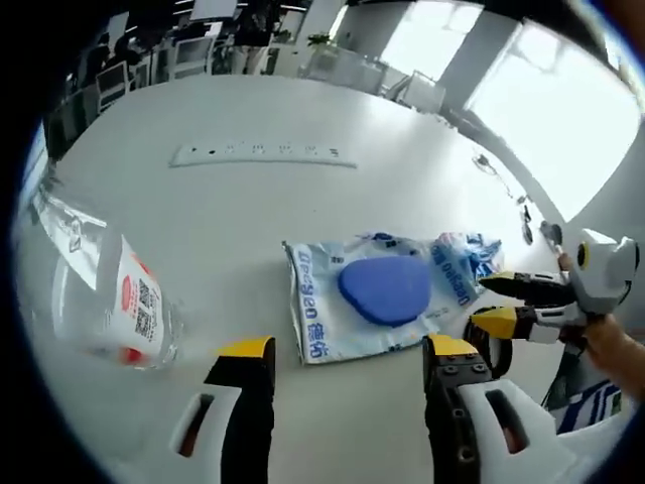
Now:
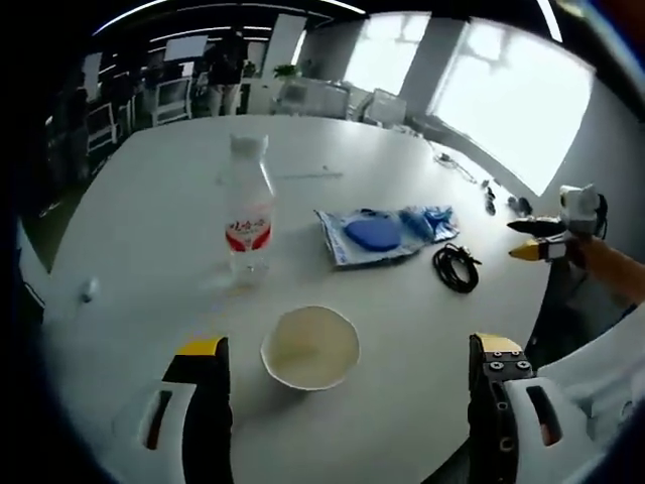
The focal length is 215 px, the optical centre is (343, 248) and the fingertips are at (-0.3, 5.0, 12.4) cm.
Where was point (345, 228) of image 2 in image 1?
[338, 276]
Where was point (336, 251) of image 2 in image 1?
[307, 335]
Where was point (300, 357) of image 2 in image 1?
out of view
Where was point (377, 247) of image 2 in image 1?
[386, 320]
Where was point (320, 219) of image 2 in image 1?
[292, 262]
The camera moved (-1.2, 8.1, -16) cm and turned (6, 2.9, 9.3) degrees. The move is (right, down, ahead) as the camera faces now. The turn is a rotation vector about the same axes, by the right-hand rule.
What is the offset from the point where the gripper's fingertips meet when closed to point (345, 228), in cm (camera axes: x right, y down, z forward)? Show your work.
Same point in image 1: (338, 276)
Lens distortion: small
Corrected for the turn = (338, 276) rotated by (-6, -2.9, -9.3) degrees = (333, 301)
Disparity in y = 301 - 228 = 73 px
Pixels from centre = 301 - 248 = 53 px
Depth = (focal length * move down - pixels from centre * move ahead) / disparity = (215 * 8.1 - 53 * (-16)) / 73 = (1741.5 - (-848)) / 73 = 2589.5 / 73 = 35.5 cm
Right of the camera = (x - centre x) * depth / focal length = (345 - 343) * 35.5 / 215 = 0.3 cm
Down from the camera = (y - centre y) * depth / focal length = (228 - 248) * 35.5 / 215 = -3.3 cm
Offset = (right, down, depth) - fingertips = (0.3, -3.3, 35.5) - (-0.3, 5.0, 12.4) = (0.6, -8.3, 23.1) cm
Would closing now pinch that exact spot? no
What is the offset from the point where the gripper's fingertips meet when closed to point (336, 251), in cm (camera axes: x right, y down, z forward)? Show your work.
Same point in image 1: (307, 335)
Lens distortion: small
Corrected for the turn = (307, 335) rotated by (-6, -2.9, -9.3) degrees = (311, 369)
Disparity in y = 369 - 251 = 118 px
Pixels from centre = 369 - 248 = 121 px
Depth = (focal length * move down - pixels from centre * move ahead) / disparity = (215 * 8.1 - 121 * (-16)) / 118 = (1741.5 - (-1936)) / 118 = 3677.5 / 118 = 31.2 cm
Right of the camera = (x - centre x) * depth / focal length = (336 - 343) * 31.2 / 215 = -1.0 cm
Down from the camera = (y - centre y) * depth / focal length = (251 - 248) * 31.2 / 215 = 0.4 cm
Offset = (right, down, depth) - fingertips = (-1.0, 0.4, 31.2) - (-0.3, 5.0, 12.4) = (-0.7, -4.6, 18.8) cm
Would closing now pinch that exact spot? no
